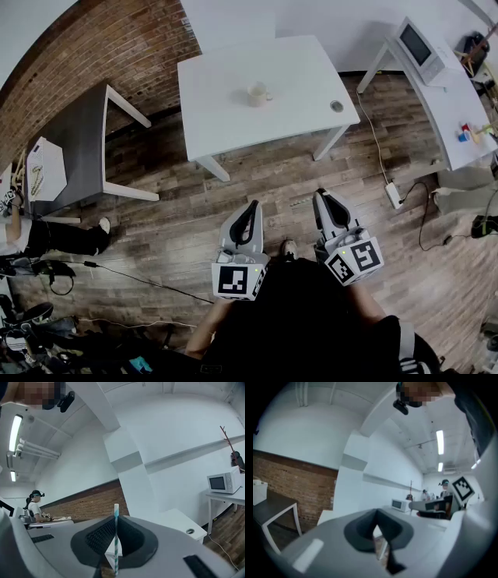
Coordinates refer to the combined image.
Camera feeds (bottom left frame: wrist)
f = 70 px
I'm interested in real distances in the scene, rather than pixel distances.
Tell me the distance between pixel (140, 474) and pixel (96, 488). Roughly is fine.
About 0.9 m.
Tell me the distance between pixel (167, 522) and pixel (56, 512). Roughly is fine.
About 3.1 m.
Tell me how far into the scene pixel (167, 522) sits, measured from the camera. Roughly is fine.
About 0.6 m.
